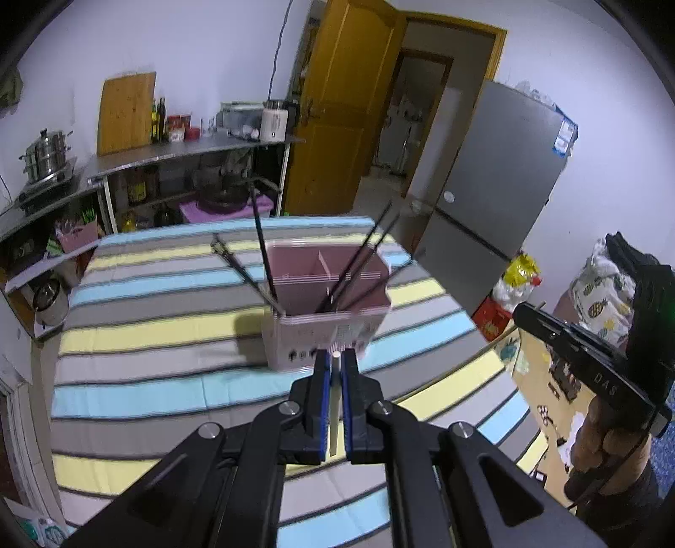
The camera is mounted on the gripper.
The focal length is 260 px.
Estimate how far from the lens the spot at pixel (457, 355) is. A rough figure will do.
41 centimetres.
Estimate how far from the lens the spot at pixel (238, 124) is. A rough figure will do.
120 centimetres.
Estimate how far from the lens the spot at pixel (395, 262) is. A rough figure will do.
57 centimetres.
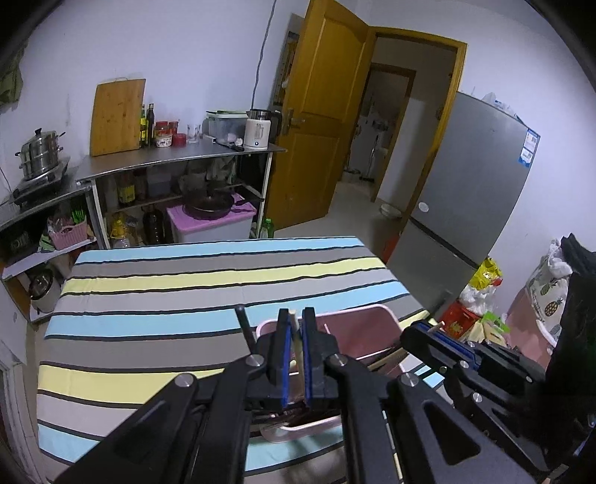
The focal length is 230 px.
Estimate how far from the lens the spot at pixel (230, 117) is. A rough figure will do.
114 centimetres.
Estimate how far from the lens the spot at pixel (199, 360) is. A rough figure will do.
27 centimetres.
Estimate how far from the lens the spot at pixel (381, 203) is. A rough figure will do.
296 centimetres.
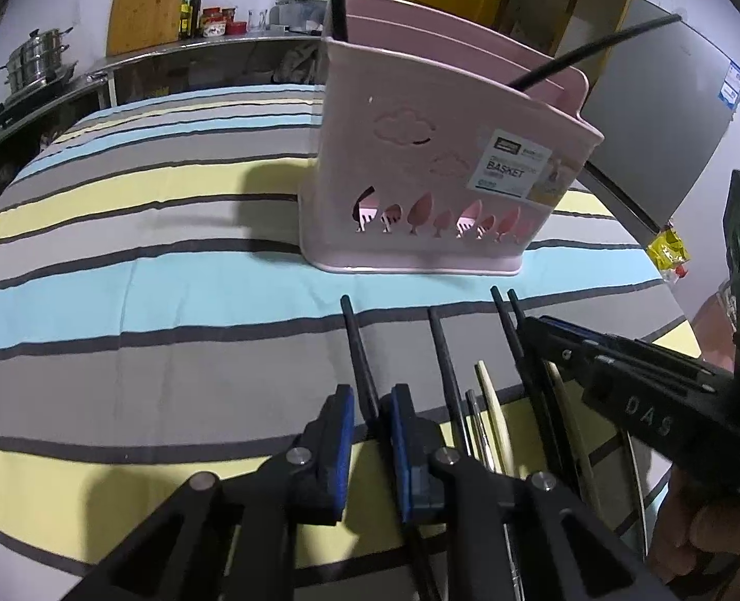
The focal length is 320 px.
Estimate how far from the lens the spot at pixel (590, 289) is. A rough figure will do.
20 centimetres.
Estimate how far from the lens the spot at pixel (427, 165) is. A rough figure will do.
13 centimetres.
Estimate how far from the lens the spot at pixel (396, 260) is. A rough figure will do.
17 centimetres.
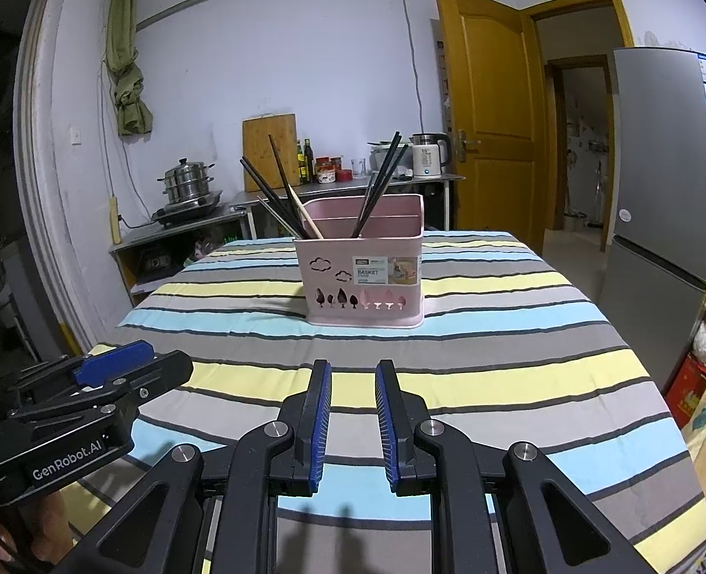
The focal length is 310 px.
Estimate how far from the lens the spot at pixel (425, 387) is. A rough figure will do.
26 centimetres.
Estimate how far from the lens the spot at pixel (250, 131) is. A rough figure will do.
152 centimetres.
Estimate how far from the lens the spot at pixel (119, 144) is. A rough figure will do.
122 centimetres.
